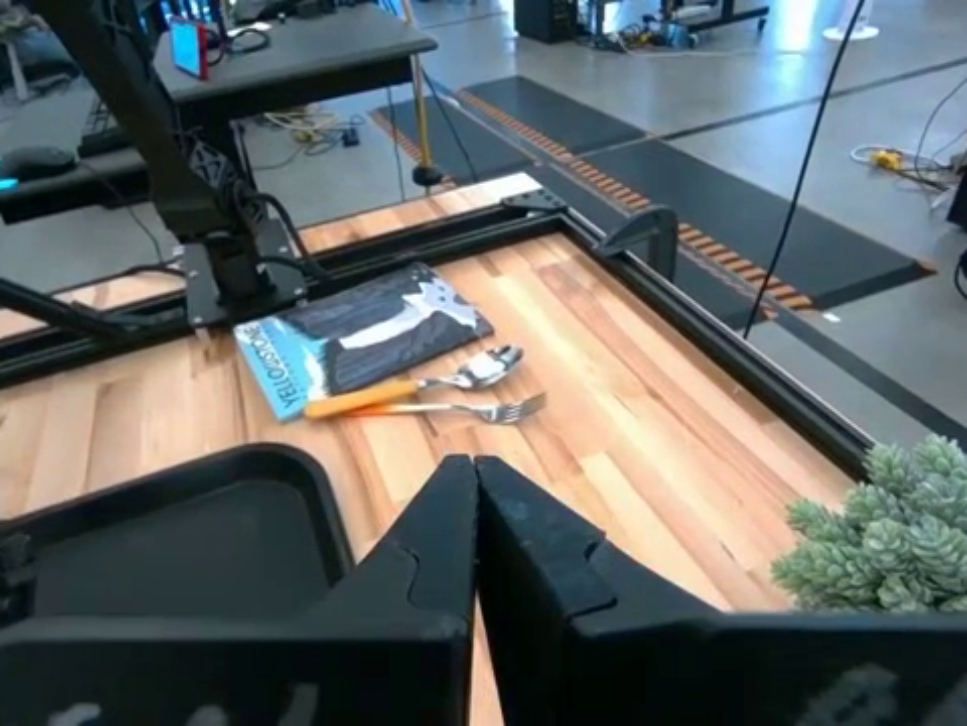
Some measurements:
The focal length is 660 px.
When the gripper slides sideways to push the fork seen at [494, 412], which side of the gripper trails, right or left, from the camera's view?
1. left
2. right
1

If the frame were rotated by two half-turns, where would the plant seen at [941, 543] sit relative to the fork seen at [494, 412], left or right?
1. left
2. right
2

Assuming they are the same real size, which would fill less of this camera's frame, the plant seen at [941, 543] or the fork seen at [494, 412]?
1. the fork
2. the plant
1

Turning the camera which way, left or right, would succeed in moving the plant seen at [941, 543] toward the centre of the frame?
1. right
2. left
1

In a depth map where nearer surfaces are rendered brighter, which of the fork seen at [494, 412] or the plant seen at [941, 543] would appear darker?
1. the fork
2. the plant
1

